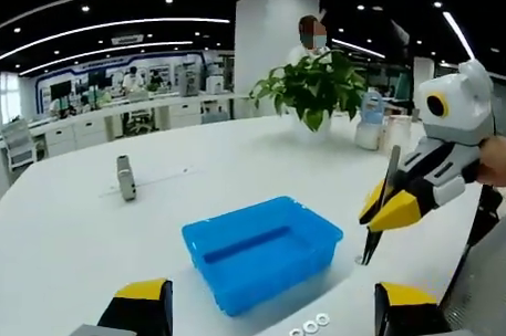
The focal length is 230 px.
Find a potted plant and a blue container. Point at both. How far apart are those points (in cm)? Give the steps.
Potted plant: pixel (319, 85), depth ~ 65.6 cm
Blue container: pixel (253, 253), depth ~ 30.0 cm
Difference across the image ~ 39.8 cm
Depth difference = 65.6 - 30.0 = 35.6 cm
Distance = sqrt(difference across the image**2 + depth difference**2) = sqrt(39.8**2 + 35.6**2) = 53.4 cm
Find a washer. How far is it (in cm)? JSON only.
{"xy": [311, 326], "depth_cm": 19.9}
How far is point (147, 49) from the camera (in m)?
4.220
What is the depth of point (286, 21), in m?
2.712
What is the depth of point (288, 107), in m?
0.785
